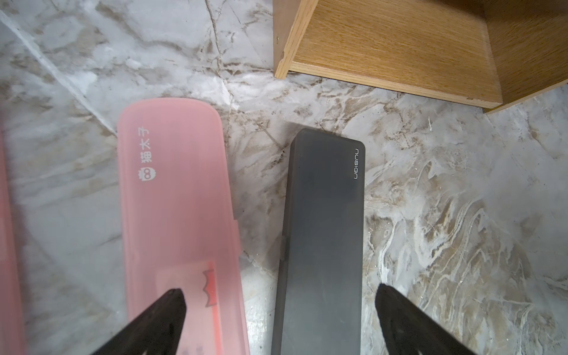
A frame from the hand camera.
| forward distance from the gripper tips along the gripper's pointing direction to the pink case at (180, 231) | 5.1 centimetres |
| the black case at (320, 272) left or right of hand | Right |
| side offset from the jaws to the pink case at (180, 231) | 7.1 centimetres to the left |
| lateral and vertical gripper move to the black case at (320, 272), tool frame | 3.2 centimetres to the right and 4.3 centimetres down |
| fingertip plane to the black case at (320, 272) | 5.0 centimetres |
